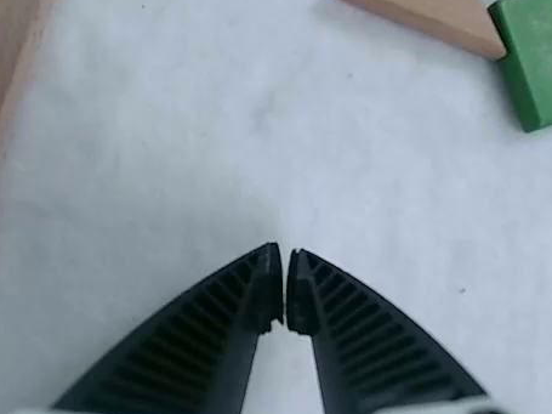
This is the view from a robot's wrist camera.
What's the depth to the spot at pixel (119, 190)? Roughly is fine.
13 centimetres.

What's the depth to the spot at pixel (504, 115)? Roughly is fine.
14 centimetres.

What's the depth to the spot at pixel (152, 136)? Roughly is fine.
14 centimetres.

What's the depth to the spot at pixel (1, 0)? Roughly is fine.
13 centimetres.

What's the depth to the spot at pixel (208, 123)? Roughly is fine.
14 centimetres.

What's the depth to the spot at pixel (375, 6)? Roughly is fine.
13 centimetres.

